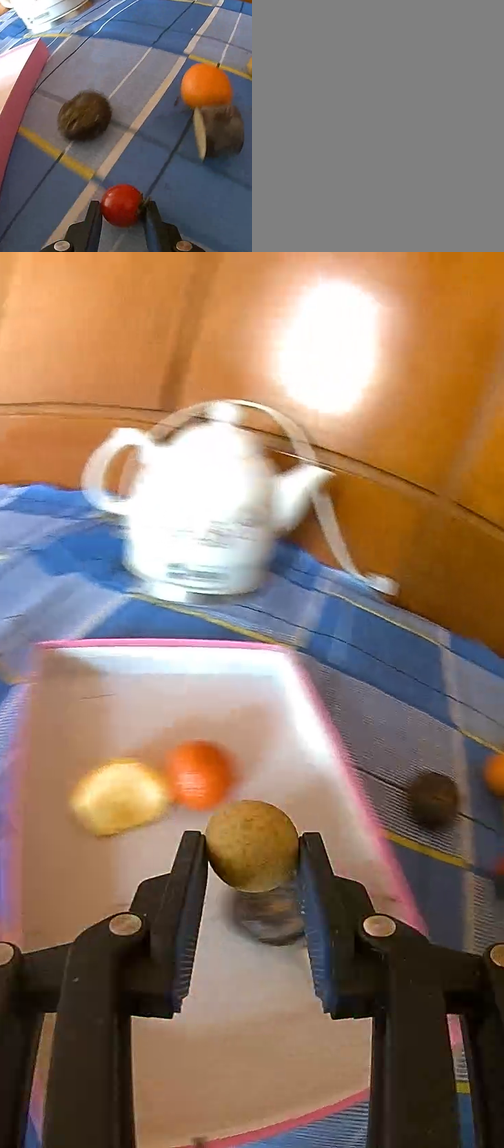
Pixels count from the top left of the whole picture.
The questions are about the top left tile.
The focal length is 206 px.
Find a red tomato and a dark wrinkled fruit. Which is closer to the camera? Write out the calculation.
Red tomato: pixel (122, 205), depth ≈ 11.0 cm
Dark wrinkled fruit: pixel (84, 115), depth ≈ 15.3 cm
Compare the depths: 11.0 < 15.3
Closer: red tomato
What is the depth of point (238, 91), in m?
0.16
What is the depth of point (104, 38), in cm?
24.0
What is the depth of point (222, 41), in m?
0.19
